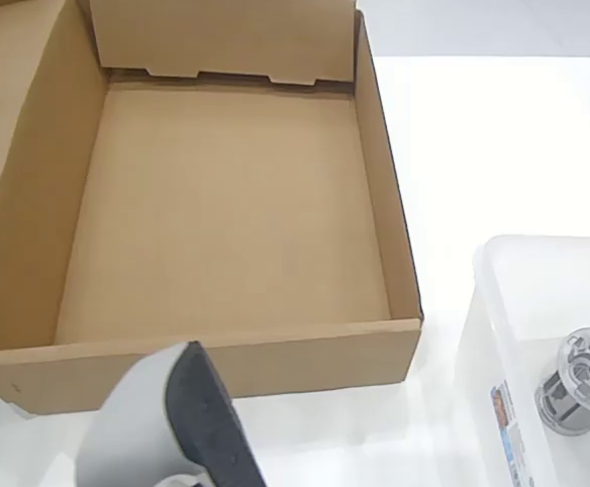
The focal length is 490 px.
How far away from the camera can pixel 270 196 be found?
0.407 metres

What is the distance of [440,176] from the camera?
0.425 meters

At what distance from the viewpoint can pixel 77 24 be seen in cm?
44.7

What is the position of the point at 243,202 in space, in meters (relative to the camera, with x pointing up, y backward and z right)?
(0.030, -0.403, -0.037)

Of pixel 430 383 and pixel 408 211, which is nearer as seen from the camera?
pixel 430 383

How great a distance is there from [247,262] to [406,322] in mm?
148

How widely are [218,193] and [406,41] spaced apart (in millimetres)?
1340

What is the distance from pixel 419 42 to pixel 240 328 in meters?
1.452

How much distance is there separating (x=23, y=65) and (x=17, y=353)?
0.222 m

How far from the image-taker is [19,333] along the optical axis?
302mm

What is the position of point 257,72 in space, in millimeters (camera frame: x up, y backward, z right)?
(144, -475, -29)

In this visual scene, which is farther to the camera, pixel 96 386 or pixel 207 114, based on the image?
pixel 207 114

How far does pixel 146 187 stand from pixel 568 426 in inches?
13.72

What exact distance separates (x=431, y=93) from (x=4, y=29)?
0.341 metres

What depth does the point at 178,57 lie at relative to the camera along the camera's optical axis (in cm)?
46.7

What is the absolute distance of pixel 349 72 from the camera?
0.475 meters

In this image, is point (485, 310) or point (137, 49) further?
point (137, 49)

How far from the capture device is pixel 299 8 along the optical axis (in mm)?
446

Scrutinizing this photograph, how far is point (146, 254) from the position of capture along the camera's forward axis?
0.373 m

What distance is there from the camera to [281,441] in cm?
28.3

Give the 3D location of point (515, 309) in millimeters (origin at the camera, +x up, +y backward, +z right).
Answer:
(-39, -298, 143)

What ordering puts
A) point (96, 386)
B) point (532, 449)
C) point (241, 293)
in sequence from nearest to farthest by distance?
point (532, 449) → point (96, 386) → point (241, 293)

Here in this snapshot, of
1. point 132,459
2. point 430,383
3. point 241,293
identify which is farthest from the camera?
point 241,293
